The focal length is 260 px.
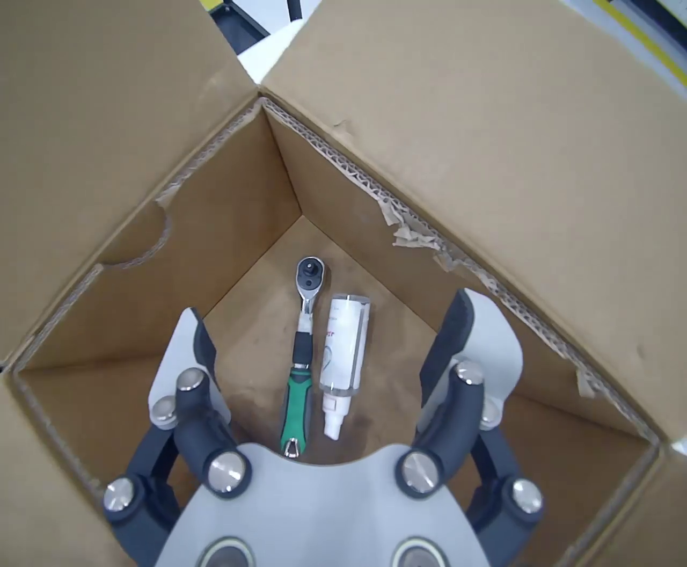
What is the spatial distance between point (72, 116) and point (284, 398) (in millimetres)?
262

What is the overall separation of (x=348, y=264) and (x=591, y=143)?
0.21m

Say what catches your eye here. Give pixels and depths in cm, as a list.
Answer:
- white bottle [344,344]: 25.0 cm

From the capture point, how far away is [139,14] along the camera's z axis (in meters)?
0.10

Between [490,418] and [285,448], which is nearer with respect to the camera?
[490,418]

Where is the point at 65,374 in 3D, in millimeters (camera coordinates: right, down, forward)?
(-189, 65, 173)

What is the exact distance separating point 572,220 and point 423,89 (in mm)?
103

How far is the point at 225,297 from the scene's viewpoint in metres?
0.29

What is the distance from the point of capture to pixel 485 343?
8.1 centimetres

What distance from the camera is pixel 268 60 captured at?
34.6cm

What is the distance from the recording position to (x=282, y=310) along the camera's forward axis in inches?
11.22

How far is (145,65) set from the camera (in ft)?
0.36

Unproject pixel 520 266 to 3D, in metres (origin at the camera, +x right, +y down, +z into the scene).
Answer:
(0.093, -0.007, 0.128)

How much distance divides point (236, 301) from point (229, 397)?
4.01 inches

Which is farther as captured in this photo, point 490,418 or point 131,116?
point 131,116

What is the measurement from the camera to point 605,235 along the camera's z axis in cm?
12.1

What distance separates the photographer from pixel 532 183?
0.417 feet

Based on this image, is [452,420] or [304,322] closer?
[452,420]
